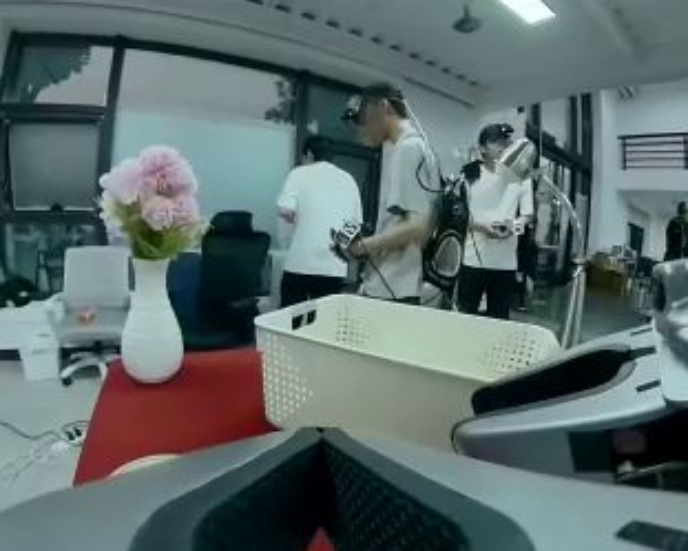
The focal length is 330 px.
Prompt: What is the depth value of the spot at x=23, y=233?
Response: 199.1 centimeters

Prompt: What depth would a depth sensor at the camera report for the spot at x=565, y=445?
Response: 11.0 centimeters

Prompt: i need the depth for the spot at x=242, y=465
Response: 7.9 centimeters

